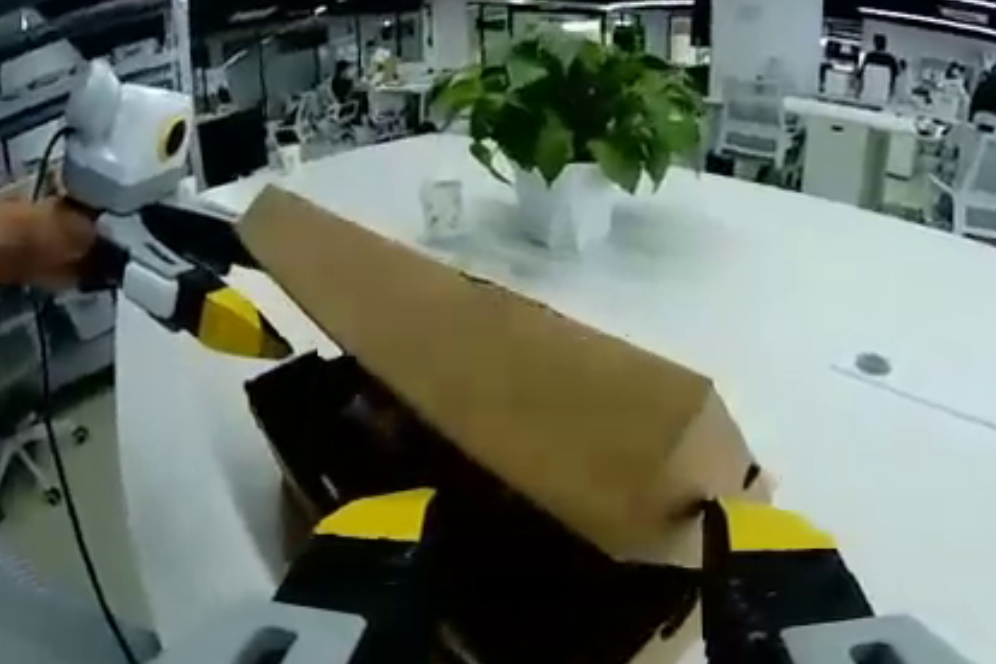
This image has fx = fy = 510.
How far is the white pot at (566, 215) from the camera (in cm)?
74.5
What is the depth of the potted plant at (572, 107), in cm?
66.7
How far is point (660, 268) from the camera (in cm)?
66.8
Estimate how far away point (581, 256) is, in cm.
70.5
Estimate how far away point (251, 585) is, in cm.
22.5
